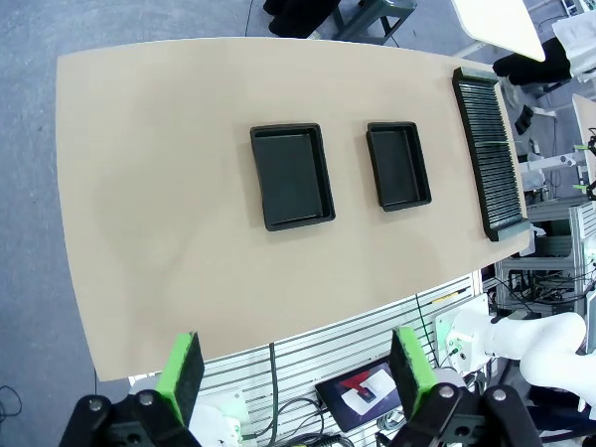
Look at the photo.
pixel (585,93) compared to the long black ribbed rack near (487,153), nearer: The long black ribbed rack near (487,153).
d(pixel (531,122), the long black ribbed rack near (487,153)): 234 cm.
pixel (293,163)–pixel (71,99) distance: 44 cm.
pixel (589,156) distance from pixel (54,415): 273 cm.
